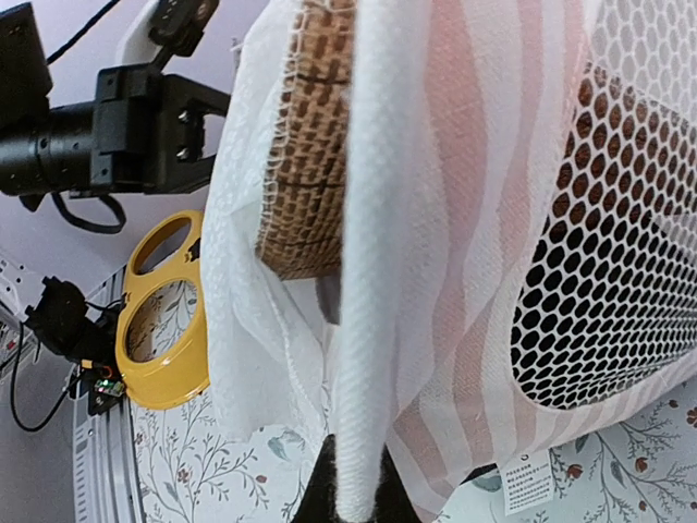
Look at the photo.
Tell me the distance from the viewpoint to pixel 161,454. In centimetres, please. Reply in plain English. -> Pixel 161,454 is at a depth of 33.0 centimetres.
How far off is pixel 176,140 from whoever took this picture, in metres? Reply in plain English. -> The estimated depth of pixel 176,140 from the camera is 0.175 metres.
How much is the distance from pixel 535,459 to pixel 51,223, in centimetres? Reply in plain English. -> Taking depth into account, pixel 535,459 and pixel 51,223 are 78.0 centimetres apart.
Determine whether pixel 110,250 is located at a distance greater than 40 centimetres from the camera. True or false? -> True.
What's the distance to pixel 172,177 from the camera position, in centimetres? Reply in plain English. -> Along the camera's viewing axis, pixel 172,177 is 17.6 centimetres out.
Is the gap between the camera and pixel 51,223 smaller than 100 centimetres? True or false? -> True.
